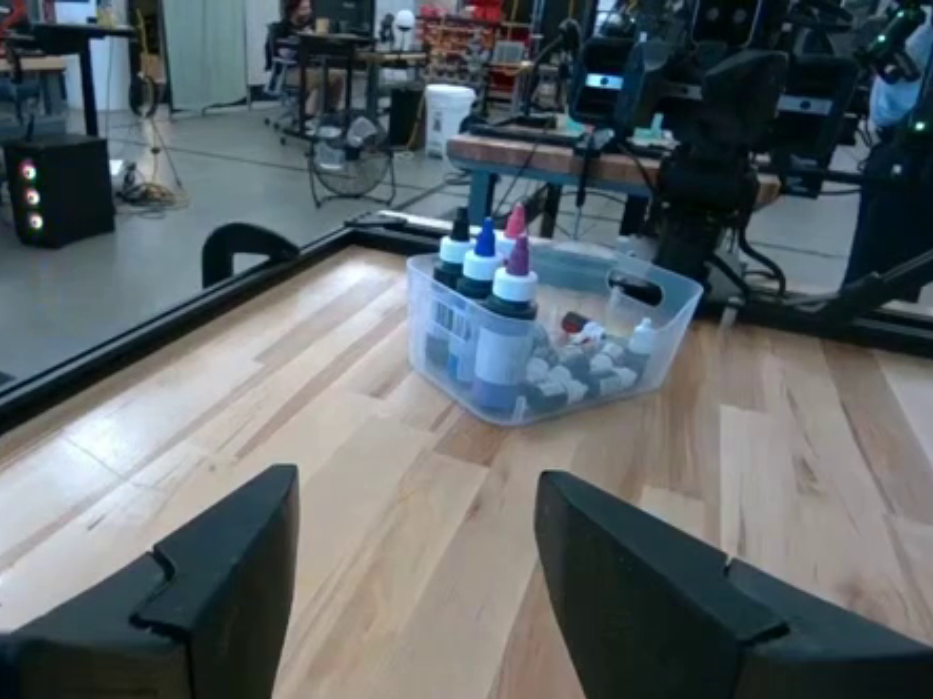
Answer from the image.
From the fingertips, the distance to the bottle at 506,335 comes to 34.8 centimetres.
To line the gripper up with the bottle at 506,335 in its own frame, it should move 7.8 centimetres to the right and 6.6 centimetres down.
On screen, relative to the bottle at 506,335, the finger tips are lower.
